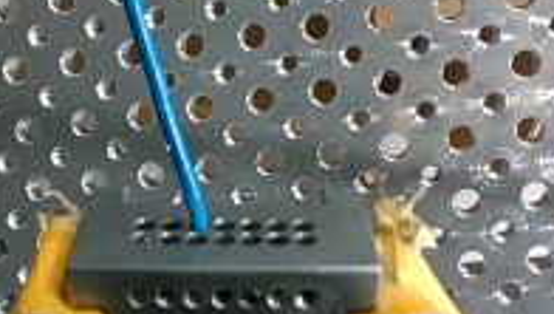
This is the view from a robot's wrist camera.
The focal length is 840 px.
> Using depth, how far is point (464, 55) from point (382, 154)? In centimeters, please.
About 3.8 centimeters
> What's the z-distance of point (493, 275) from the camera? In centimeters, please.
About 27.2 centimeters
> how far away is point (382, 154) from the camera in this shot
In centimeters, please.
About 27.0 centimeters
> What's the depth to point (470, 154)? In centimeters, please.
About 26.7 centimeters
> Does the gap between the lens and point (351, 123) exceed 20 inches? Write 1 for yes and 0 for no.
0
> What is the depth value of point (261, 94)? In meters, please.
About 0.275 meters
